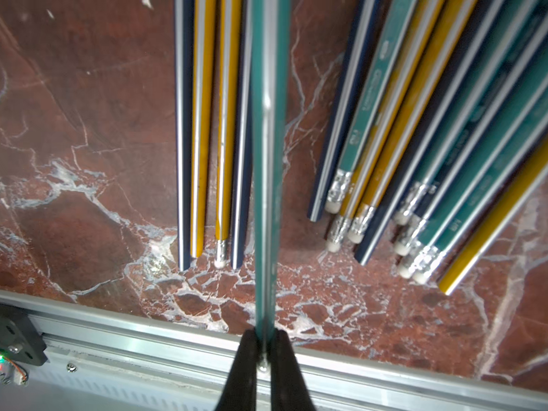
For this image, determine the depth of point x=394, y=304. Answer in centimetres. 13.4
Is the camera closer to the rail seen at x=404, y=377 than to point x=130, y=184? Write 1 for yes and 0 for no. 0
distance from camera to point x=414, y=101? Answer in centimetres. 8.5
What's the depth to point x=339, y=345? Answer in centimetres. 15.6
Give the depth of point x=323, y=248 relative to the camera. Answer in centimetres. 12.5
